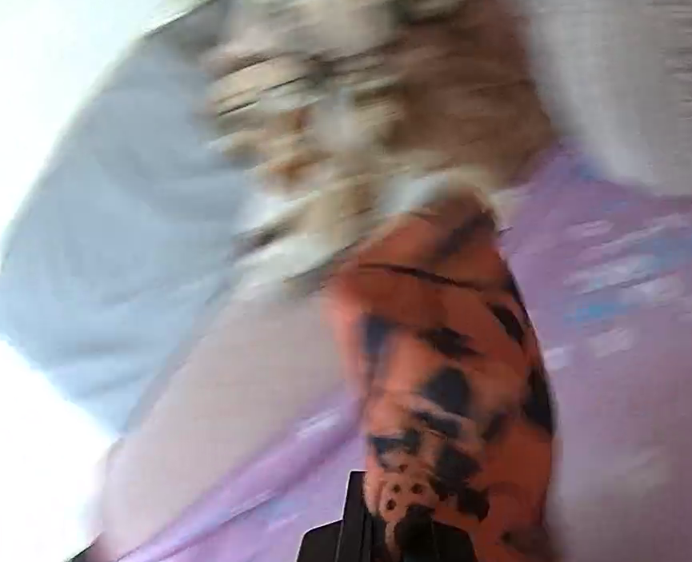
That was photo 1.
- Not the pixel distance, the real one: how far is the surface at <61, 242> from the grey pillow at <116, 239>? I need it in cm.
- A string stretched from the surface at <61, 242> to the grey pillow at <116, 239> would measure 10 cm.
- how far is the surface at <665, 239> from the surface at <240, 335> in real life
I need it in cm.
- Taking depth into account, the surface at <240, 335> and the surface at <665, 239> are 47 cm apart.
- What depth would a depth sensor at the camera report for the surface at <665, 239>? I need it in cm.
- The depth of the surface at <665, 239> is 33 cm.
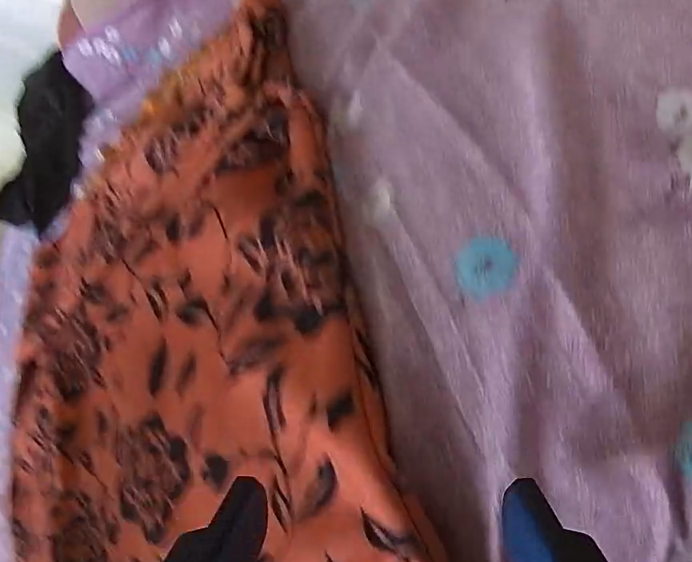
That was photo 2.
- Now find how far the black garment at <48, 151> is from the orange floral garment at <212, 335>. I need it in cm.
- From the orange floral garment at <212, 335> to the black garment at <48, 151> it is 68 cm.
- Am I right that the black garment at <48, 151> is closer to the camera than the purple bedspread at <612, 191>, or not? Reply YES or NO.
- NO
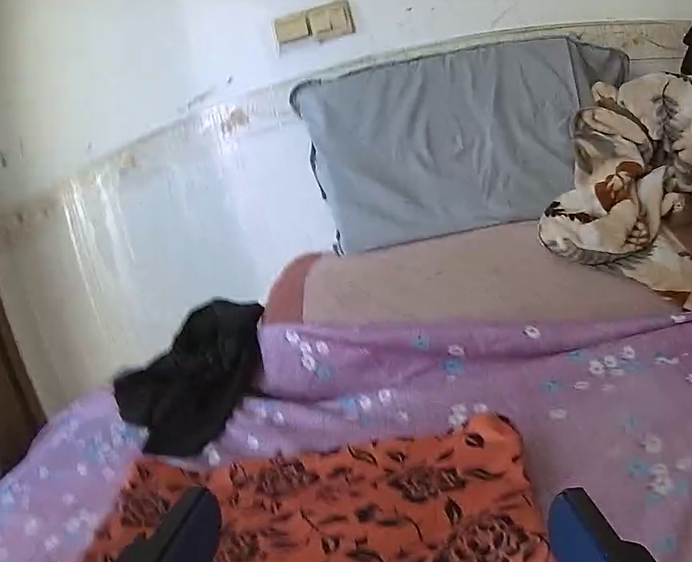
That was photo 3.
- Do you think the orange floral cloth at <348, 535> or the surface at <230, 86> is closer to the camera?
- Of the orange floral cloth at <348, 535> and the surface at <230, 86>, the camera is closer to the orange floral cloth at <348, 535>.
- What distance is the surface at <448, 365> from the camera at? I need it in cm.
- Along the camera's viewing axis, the surface at <448, 365> is 73 cm out.
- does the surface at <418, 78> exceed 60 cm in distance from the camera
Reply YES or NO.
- YES
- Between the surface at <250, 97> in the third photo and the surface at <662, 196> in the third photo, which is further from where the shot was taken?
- Comparing the surface at <250, 97> in the third photo and the surface at <662, 196> in the third photo, the more distant object is the surface at <250, 97> in the third photo.
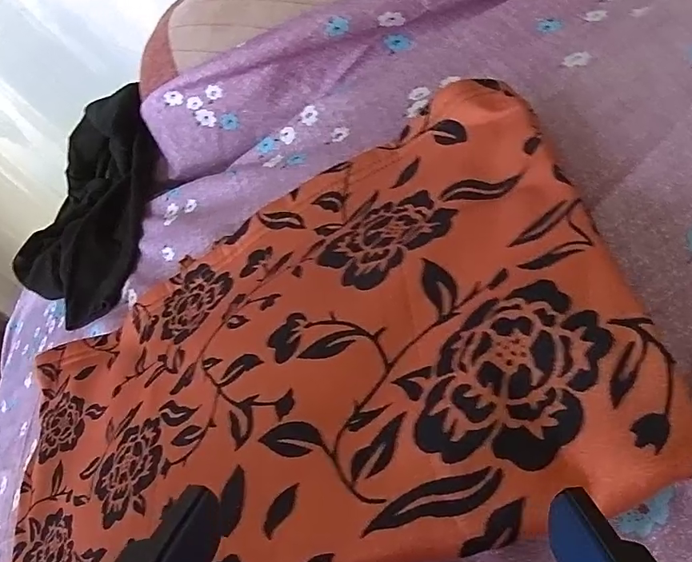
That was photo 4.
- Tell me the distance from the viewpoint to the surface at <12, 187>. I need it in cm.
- In camera coordinates, the surface at <12, 187> has a depth of 100 cm.
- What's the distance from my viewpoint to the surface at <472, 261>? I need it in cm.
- The range from the camera to the surface at <472, 261> is 22 cm.
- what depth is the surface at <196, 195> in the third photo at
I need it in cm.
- The surface at <196, 195> in the third photo sits 112 cm from the camera.
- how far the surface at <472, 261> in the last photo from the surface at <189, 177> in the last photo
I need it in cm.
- The real-world distance between the surface at <472, 261> in the last photo and the surface at <189, 177> in the last photo is approximately 48 cm.
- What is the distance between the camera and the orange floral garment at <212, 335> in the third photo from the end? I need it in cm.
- The z-distance from the camera to the orange floral garment at <212, 335> in the third photo from the end is 22 cm.
